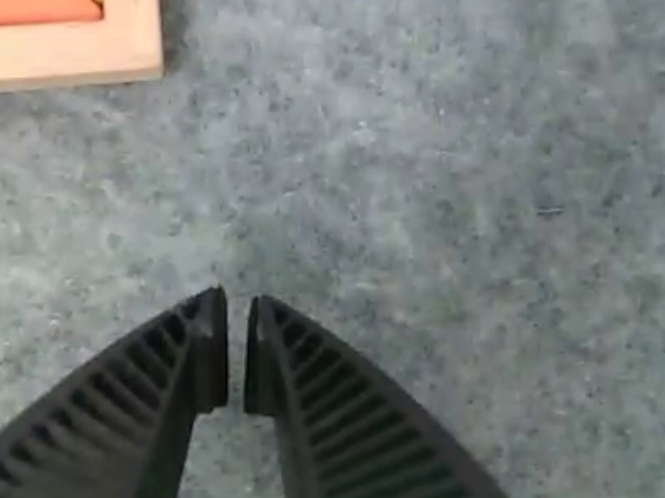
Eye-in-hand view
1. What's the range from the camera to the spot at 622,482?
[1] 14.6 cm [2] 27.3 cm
[1] 14.6 cm
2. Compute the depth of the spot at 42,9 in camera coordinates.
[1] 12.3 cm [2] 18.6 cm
[1] 12.3 cm
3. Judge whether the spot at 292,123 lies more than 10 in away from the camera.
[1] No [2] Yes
[1] No
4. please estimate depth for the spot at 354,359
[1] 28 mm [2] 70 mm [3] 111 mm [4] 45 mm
[3] 111 mm
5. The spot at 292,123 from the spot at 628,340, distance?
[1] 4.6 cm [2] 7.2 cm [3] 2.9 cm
[2] 7.2 cm
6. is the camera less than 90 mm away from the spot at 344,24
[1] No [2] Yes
[1] No
